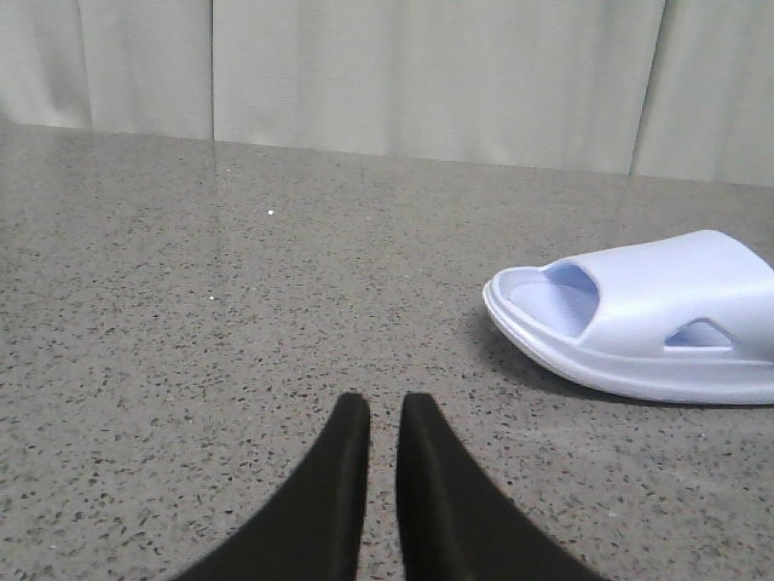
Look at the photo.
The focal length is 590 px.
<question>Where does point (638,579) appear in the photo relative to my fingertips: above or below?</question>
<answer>Below.</answer>
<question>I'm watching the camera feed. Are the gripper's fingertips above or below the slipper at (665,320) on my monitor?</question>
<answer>Below.</answer>
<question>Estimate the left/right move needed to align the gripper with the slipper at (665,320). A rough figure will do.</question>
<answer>5 inches to the right.</answer>
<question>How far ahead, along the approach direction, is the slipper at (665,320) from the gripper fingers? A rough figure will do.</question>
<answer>5 inches.</answer>
